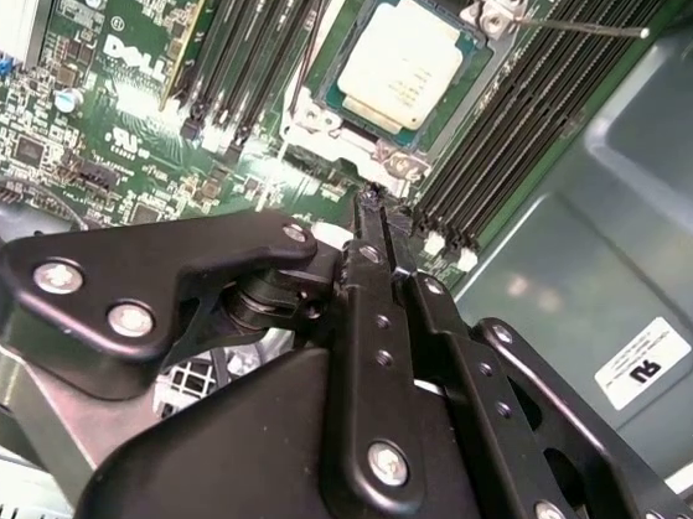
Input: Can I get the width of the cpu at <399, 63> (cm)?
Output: About 4.3 centimetres.
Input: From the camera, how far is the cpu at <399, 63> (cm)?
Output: 20.3 centimetres from the camera.
